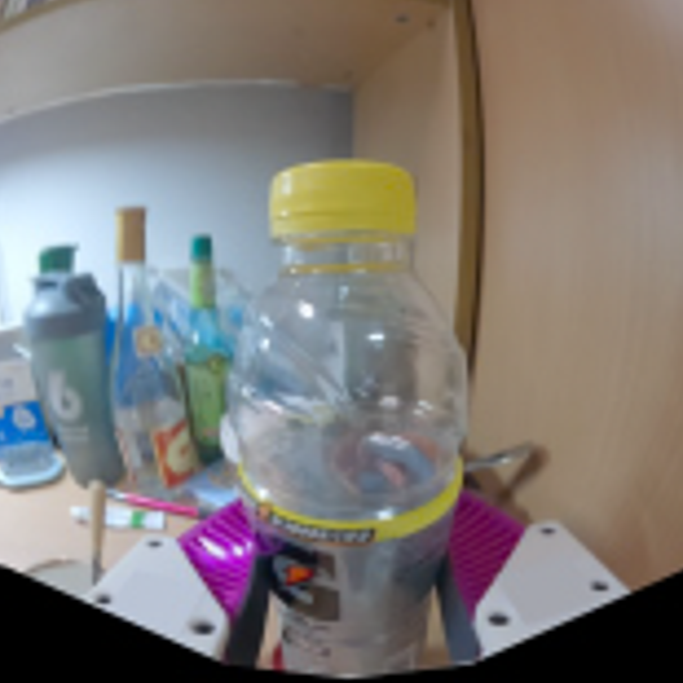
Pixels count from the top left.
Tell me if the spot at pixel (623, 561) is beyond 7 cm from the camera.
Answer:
Yes
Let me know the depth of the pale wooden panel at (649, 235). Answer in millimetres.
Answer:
141 mm
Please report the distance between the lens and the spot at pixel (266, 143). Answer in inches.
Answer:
21.8 in
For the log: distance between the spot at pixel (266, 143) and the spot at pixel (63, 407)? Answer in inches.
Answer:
19.1 in
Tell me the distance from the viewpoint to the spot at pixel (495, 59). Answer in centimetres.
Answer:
21.8 cm
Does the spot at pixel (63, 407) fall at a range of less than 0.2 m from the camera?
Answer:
No
